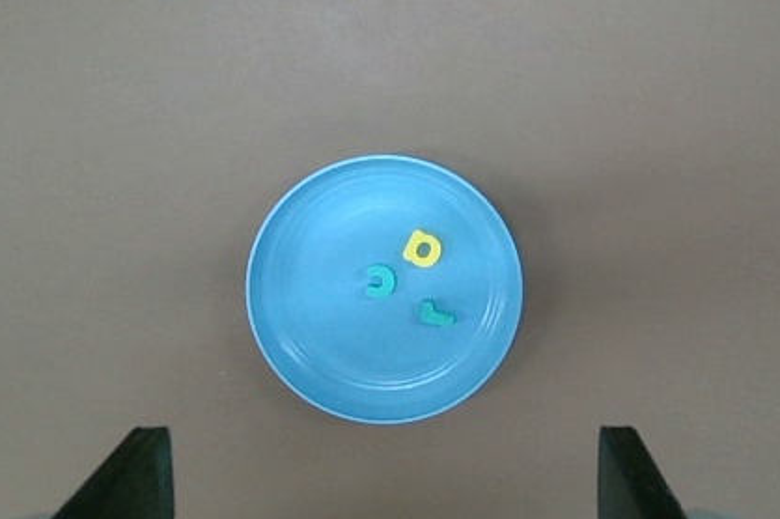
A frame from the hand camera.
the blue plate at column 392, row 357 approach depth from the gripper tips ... 36.6 centimetres
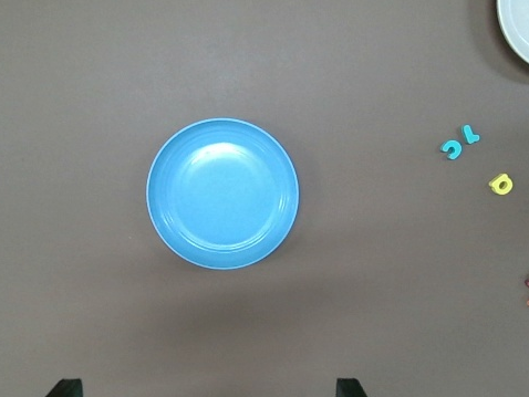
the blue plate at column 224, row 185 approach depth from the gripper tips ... 41.6 centimetres
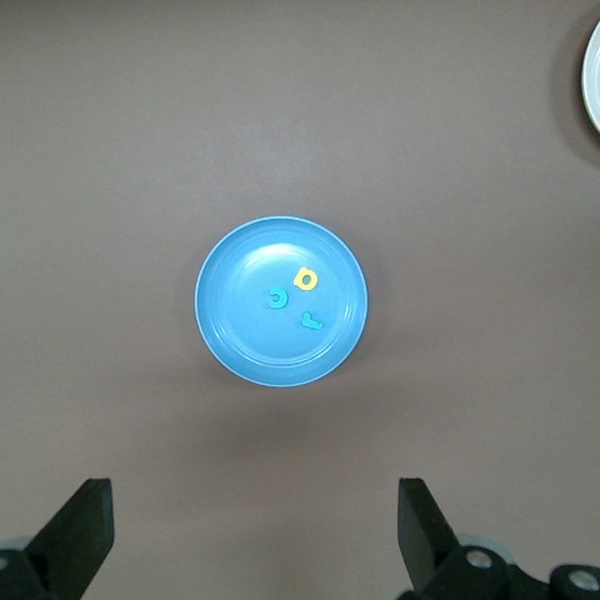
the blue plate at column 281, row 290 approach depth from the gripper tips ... 41.0 centimetres
